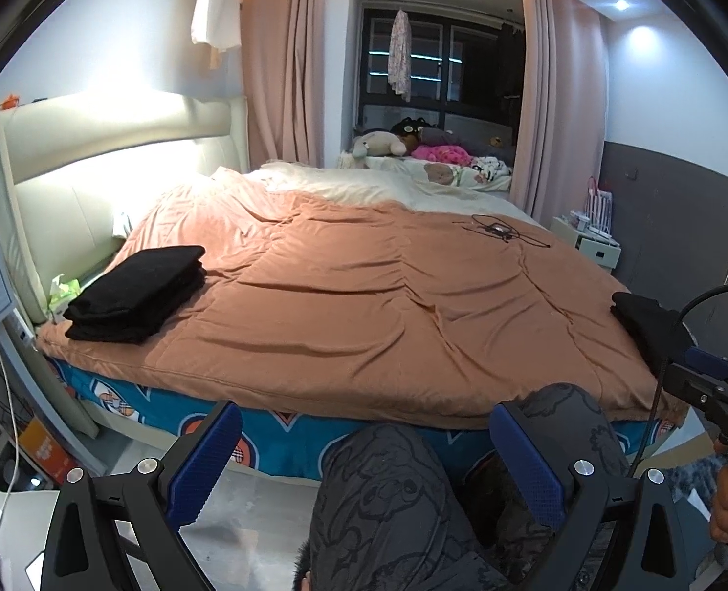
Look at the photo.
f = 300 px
### Estimate the distance from the camera to the orange quilt seen at <361, 288>. Give it in m.
0.63 m.

### Could you estimate how far the surface at <258, 85> is from the camera? Give it in m.
1.51 m.

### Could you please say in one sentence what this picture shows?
The picture shows a bedroom with a wide, covered bed, seen past a gripper's jaws and a seated person's knees.

### Estimate depth: the surface at <265, 184>. Give it in m.
1.32 m.

### What's the range from the camera to the surface at <393, 120>? Give it in m.
2.39 m.

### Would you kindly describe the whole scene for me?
A large bed with an orange-brown cover and a pale padded headboard fills a bedroom, with folded black fabric resting on it. Behind it, pink curtains frame a dark window with plush toys piled in front. In the foreground are black gripper jaws with blue pads and the knees of someone wearing dark patterned trousers.

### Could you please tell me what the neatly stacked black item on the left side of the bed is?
Folded black fabric

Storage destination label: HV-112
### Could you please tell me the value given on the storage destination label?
HV-112

